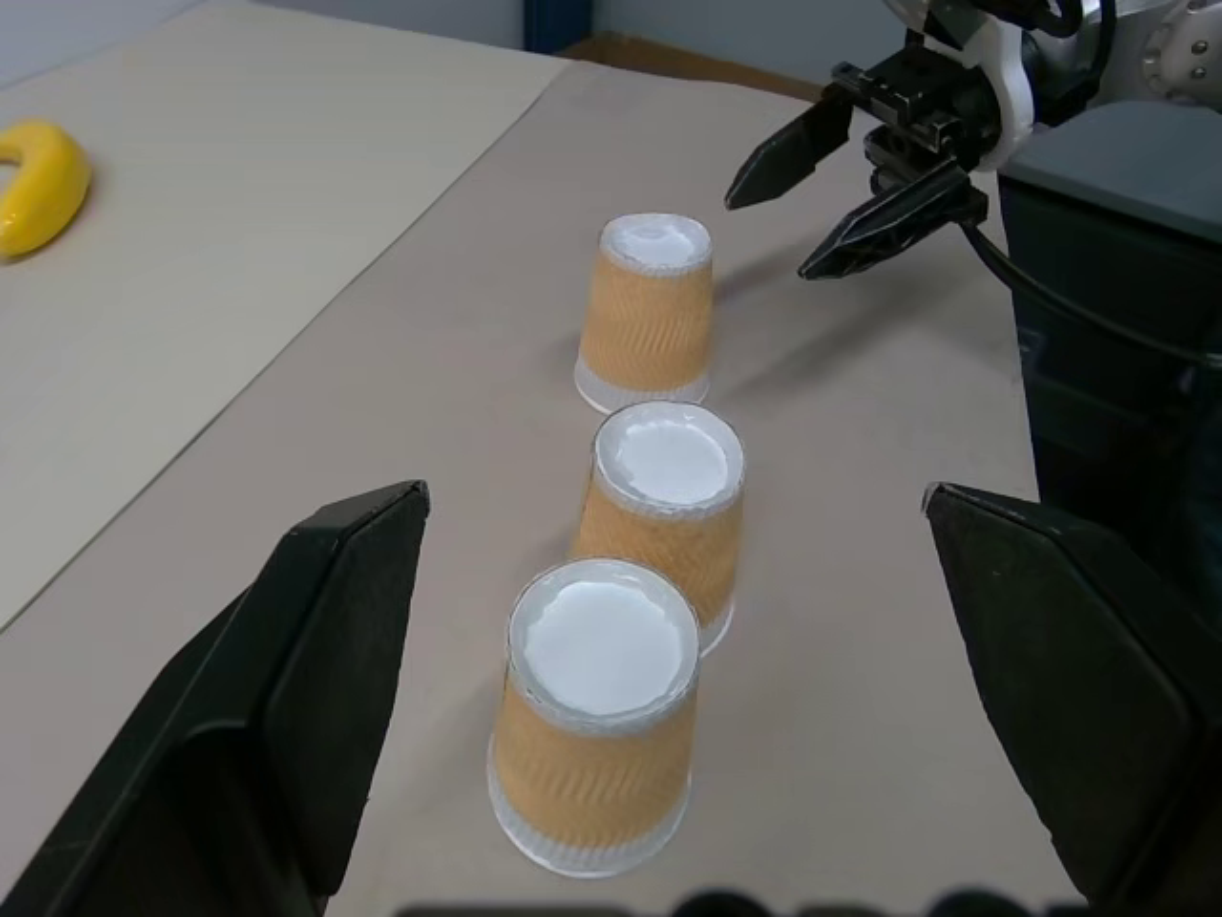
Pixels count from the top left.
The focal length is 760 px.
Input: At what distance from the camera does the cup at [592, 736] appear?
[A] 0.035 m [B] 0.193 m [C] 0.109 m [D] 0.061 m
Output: B
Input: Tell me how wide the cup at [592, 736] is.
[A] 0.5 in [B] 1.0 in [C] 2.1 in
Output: C
